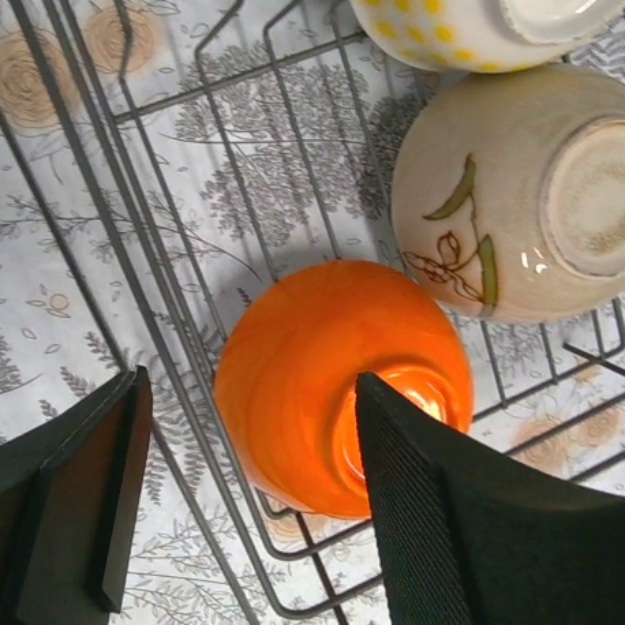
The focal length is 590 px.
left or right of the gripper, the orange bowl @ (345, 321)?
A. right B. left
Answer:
A
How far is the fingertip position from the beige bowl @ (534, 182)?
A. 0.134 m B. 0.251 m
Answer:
A
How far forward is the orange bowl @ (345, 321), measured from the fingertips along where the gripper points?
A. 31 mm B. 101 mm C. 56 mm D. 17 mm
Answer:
C
